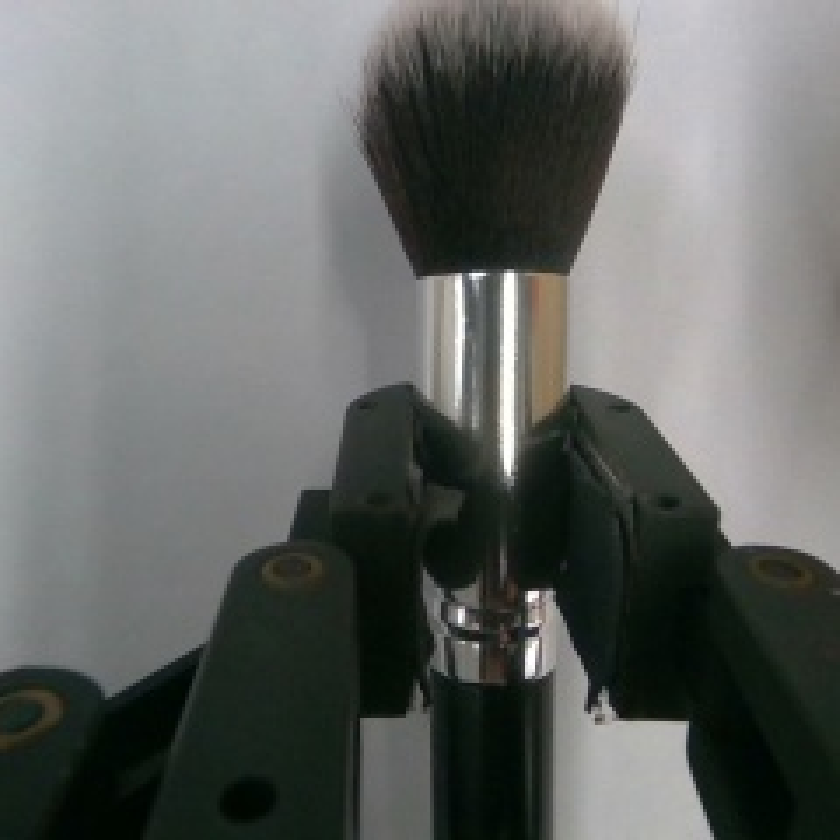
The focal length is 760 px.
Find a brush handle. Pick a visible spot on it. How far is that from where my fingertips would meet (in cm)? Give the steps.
Where the fingertips would meet: at (478, 463), depth ~ 11.2 cm
Brush handle: at (488, 719), depth ~ 9.0 cm
Ahead = object depth - fingertip depth = 9.0 - 11.2 = -2.2 cm
Right of the fingertips ~ -0.1 cm
Down from the fingertips ~ 2.9 cm
Total distance = sqrt(ahead**2 + right**2 + down**2) = sqrt((-2.2)**2 + (-0.1)**2 + 2.9**2) = 3.6 cm
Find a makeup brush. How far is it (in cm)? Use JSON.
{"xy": [495, 78], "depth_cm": 8.5}
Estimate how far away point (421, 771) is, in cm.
12.8
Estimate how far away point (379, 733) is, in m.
0.128
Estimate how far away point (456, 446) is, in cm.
9.2
